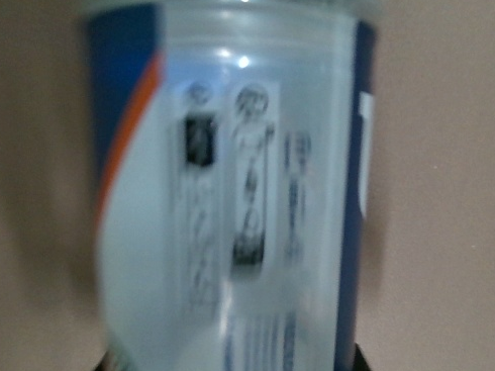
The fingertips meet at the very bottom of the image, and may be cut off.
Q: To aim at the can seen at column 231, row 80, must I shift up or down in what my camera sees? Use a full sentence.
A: As shown by the wrist cam, the gripper reaches the can in aim by moving up.
